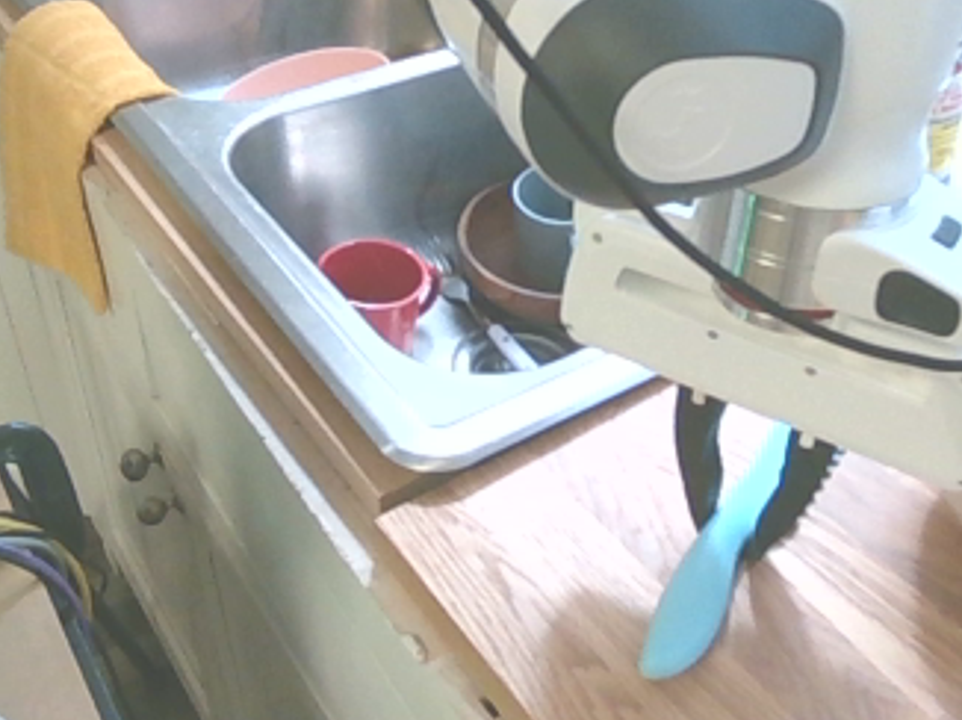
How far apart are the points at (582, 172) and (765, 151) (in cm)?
6.1
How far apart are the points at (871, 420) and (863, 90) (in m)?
0.153
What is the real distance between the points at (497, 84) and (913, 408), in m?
0.219
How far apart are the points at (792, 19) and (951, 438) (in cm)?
19.8
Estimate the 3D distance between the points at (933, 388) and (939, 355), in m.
0.026
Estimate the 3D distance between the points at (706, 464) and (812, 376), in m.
0.090
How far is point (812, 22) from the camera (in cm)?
37.5
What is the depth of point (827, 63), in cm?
38.1
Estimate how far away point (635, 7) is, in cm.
36.2
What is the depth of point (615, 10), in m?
0.363
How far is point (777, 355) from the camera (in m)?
0.499
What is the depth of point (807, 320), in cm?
47.2
